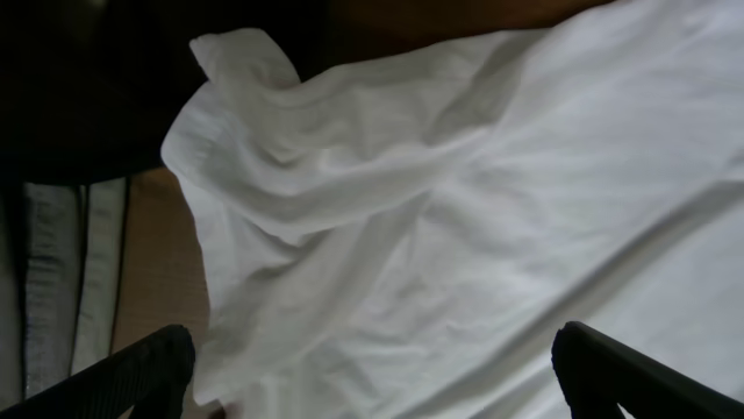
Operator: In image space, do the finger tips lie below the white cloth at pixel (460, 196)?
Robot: Yes.
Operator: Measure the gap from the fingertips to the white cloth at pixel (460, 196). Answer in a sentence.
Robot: The gap between the jaw tips and the white cloth at pixel (460, 196) is about 14.7 cm.
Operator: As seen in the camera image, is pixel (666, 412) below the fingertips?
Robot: Yes.
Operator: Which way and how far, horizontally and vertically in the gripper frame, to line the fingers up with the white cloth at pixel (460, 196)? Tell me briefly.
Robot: Go 5.2 cm right and 2.0 cm down.
